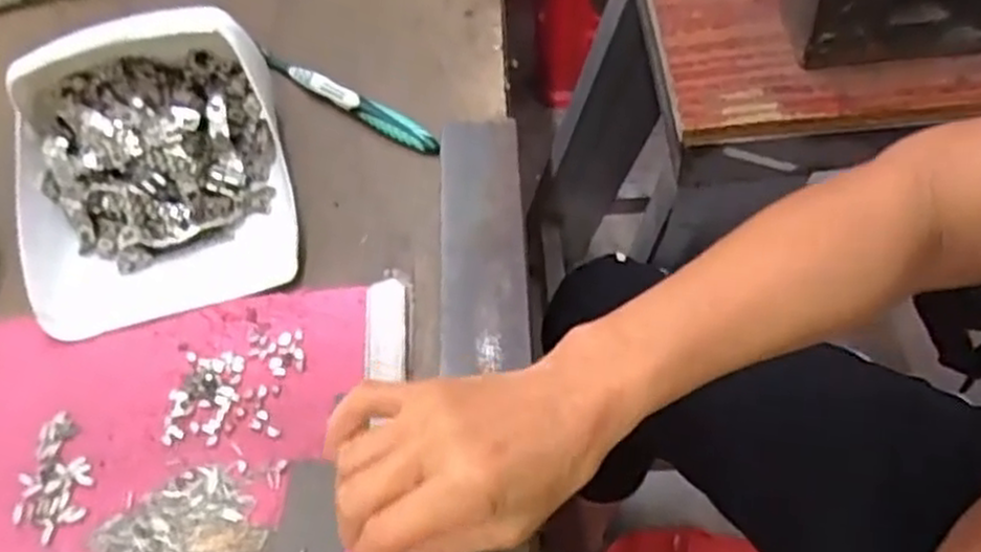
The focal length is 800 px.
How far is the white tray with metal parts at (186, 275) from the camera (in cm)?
47.6
